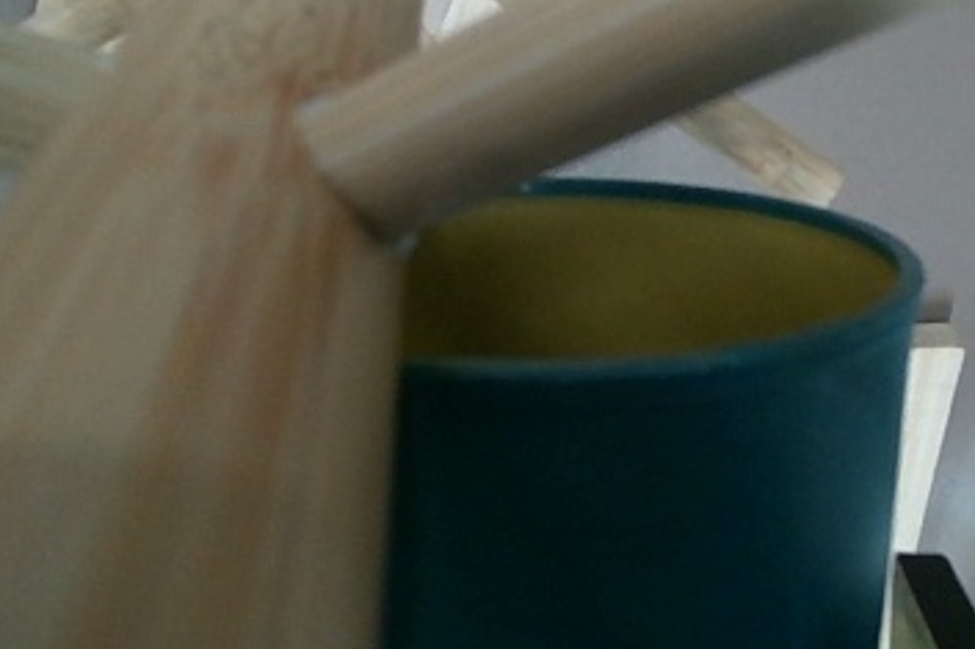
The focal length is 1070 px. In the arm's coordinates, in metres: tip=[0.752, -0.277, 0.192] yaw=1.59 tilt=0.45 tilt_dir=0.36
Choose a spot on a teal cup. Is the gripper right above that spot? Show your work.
Teal cup: pixel (655, 371)
Spot straight below the gripper: (505, 107)
Gap right in the picture ≈ 0.006 m
Gap up in the picture ≈ 0.076 m (as if seen from straight overhead; perspective puts the point's pixel below the landing spot)
Picture right, in the arm's axes = (cos(yaw), sin(yaw)) = (cos(1.59), sin(1.59)) = (-0.019, 1.000)
Picture up, in the arm's axes = (-sin(yaw), cos(yaw)) = (-1.000, -0.019)
Move = gap right × picture right + gap up × picture up = 0.006 × (-0.019, 1.000) + 0.076 × (-1.000, -0.019) = (-0.076, 0.005) m
Target = tip + move = (0.752, -0.277) + (-0.076, 0.005) = (0.676, -0.272) m
Length of the move = √((-0.076)² + 0.005²) = 0.076 m
Lined up (within 0.02 m)? 0.076 ≥ 0.02, so no
